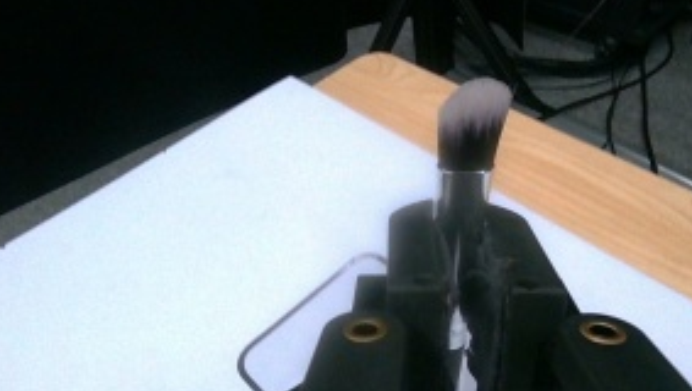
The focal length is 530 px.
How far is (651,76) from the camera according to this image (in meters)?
1.38

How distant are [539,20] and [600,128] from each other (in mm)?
470

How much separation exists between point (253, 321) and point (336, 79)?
25.9cm

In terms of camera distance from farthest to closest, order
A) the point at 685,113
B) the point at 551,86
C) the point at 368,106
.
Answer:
the point at 551,86 → the point at 685,113 → the point at 368,106

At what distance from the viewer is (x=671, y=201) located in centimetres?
33.1

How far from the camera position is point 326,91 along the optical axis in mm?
476

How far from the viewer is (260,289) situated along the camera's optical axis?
1.033 ft

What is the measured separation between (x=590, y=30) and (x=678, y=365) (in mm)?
1415

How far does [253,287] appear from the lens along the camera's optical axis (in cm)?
31.8

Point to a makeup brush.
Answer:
(473,120)

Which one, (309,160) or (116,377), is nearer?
(116,377)

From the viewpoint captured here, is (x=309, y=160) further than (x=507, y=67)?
No

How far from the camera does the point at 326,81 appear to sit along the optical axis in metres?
0.49

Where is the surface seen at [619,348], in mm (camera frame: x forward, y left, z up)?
(64, -35, -20)

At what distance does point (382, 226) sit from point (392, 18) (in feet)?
3.56

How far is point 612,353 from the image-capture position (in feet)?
0.21

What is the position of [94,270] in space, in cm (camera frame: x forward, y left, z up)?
(35.0, 15.7, -4.8)

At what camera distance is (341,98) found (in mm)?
465
